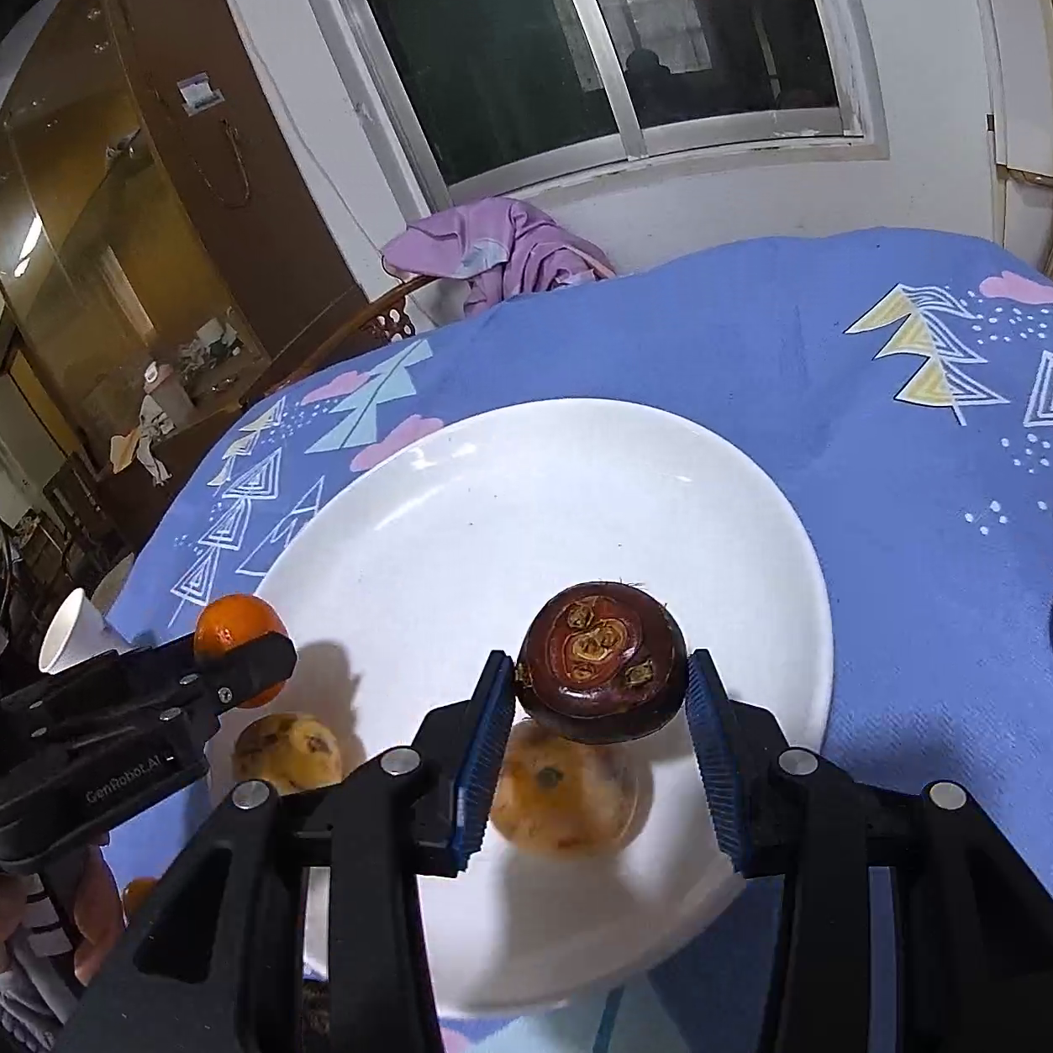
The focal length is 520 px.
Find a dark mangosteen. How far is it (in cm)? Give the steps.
Position in the image: (600, 663)
Edge pixels: (516, 663), (686, 663)
Size in pixels = 686 - 516 = 170 px
Real size ≈ 3.8 cm
Depth = focal length × real size / size in pixels = 520 × 3.8 / 170 = 11.6 cm
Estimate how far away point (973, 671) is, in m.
0.142
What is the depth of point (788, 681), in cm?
13.9
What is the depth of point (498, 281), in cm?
88.3
